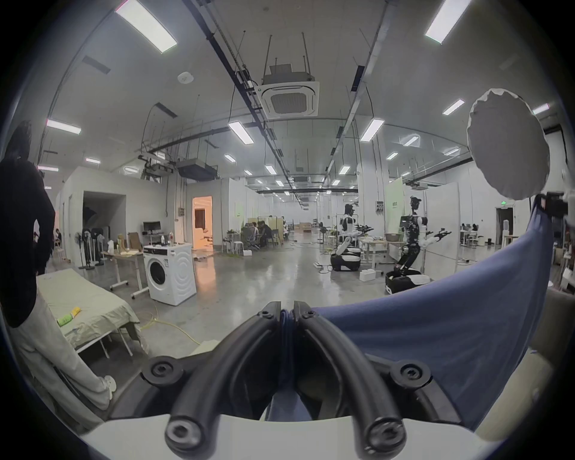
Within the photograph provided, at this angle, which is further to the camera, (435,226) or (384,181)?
(384,181)

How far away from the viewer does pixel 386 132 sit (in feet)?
19.112

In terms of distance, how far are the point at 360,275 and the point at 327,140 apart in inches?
250.62

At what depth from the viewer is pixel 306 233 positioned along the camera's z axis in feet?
24.503

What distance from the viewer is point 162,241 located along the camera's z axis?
7.163ft

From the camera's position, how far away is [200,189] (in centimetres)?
694.9

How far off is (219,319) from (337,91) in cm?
640.4

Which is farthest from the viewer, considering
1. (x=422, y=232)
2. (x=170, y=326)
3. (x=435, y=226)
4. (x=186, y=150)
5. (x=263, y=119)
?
(x=186, y=150)

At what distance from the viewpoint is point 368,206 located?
5665 mm

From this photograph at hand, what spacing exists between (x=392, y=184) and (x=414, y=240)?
2064 mm

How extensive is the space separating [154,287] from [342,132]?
6.725 m

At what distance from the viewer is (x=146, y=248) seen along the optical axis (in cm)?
194.9

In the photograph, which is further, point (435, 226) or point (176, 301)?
point (435, 226)

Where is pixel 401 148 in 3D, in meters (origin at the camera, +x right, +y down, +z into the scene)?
(5.512, -3.993, 6.451)

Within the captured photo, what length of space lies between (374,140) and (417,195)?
3671 mm

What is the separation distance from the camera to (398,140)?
608.4cm

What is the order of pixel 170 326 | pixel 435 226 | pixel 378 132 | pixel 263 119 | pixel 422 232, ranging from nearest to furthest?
pixel 170 326 → pixel 422 232 → pixel 435 226 → pixel 263 119 → pixel 378 132

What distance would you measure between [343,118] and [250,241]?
20.196ft

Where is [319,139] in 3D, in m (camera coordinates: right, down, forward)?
(1.479, -4.181, 6.981)

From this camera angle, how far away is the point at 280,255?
5967 mm

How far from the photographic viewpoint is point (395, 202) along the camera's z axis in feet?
11.561

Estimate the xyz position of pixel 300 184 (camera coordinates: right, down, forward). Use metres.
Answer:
(0.629, -2.291, 8.271)

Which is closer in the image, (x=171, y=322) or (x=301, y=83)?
(x=171, y=322)
